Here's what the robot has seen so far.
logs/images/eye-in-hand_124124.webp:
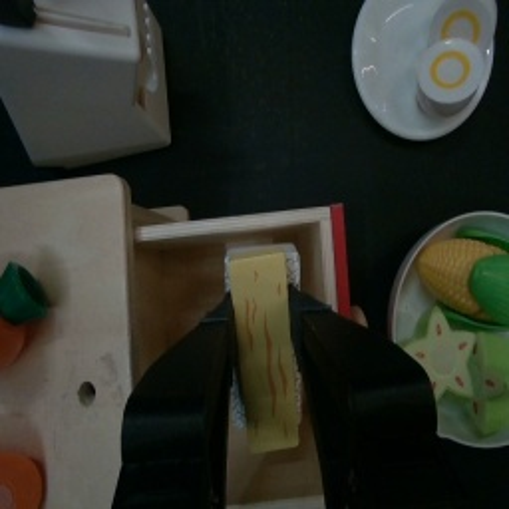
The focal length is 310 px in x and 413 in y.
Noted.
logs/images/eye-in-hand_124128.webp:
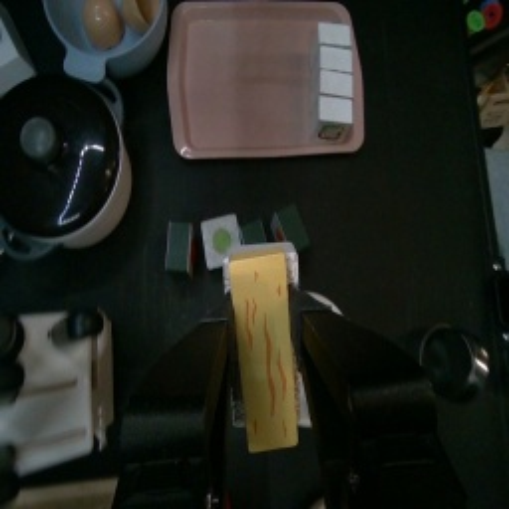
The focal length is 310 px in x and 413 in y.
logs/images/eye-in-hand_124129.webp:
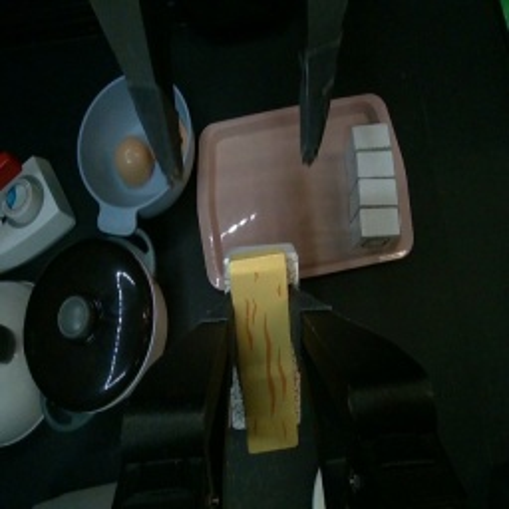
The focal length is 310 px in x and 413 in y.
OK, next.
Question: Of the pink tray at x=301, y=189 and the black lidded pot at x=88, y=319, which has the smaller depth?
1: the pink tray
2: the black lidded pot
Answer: 2: the black lidded pot

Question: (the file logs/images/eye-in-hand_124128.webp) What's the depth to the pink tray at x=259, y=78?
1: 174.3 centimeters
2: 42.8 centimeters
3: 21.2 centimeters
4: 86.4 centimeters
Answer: 2: 42.8 centimeters

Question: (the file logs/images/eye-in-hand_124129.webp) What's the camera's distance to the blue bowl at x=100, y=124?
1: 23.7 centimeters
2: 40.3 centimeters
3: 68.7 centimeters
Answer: 2: 40.3 centimeters

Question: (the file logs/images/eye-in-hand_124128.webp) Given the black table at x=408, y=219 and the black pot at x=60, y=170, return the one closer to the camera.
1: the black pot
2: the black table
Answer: 1: the black pot

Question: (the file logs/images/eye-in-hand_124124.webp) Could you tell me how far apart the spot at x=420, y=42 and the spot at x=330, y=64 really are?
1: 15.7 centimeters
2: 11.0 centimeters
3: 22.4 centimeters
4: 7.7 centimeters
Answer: 4: 7.7 centimeters

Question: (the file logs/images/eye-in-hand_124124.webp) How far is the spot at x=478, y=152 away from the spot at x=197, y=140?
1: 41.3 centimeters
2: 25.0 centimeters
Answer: 2: 25.0 centimeters

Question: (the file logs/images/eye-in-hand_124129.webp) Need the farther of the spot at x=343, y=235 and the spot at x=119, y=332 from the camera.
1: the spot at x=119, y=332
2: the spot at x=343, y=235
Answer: 2: the spot at x=343, y=235

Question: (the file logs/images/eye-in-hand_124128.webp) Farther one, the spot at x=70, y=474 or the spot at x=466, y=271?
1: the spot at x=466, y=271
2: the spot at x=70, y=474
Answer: 1: the spot at x=466, y=271

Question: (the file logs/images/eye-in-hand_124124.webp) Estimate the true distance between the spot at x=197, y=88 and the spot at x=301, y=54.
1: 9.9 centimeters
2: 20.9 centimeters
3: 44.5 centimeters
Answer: 1: 9.9 centimeters

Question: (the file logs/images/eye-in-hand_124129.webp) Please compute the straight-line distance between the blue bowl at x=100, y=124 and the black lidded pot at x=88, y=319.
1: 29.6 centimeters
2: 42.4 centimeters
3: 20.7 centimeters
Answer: 3: 20.7 centimeters

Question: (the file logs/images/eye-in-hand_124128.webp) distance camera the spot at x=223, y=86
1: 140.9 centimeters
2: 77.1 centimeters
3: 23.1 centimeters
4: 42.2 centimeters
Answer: 4: 42.2 centimeters

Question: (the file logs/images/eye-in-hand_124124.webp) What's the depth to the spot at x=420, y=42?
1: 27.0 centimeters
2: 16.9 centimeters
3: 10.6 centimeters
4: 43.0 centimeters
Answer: 1: 27.0 centimeters

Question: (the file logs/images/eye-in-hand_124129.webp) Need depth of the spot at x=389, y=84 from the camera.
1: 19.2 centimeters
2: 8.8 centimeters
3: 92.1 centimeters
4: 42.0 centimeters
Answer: 4: 42.0 centimeters

